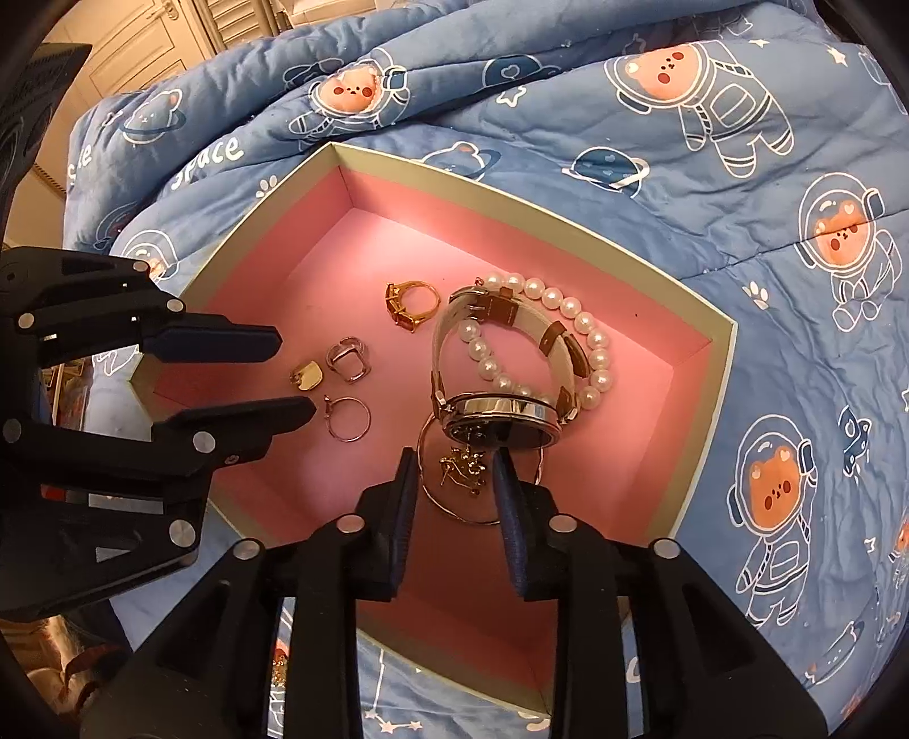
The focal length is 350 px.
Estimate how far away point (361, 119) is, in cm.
18.5
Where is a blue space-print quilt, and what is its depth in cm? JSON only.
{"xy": [667, 134], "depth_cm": 13.8}
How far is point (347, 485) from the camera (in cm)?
13.3
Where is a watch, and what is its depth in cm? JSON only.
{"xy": [475, 419], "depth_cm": 10.6}
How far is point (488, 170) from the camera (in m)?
0.185
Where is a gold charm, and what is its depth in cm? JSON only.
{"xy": [465, 468], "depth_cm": 12.9}
